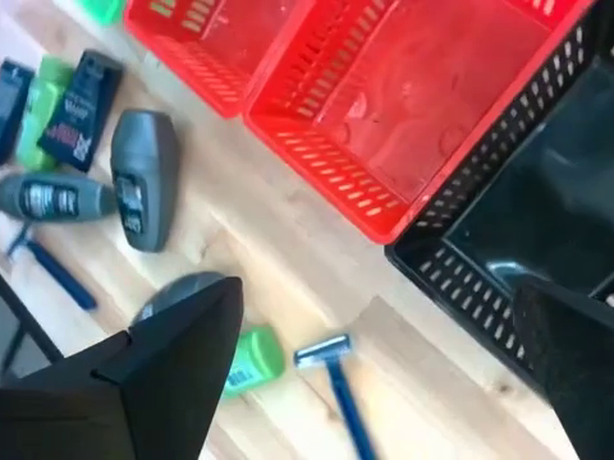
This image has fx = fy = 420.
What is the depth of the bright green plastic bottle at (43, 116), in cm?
36.8
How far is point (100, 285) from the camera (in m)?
0.378
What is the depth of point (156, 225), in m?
0.318
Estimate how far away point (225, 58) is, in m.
0.300
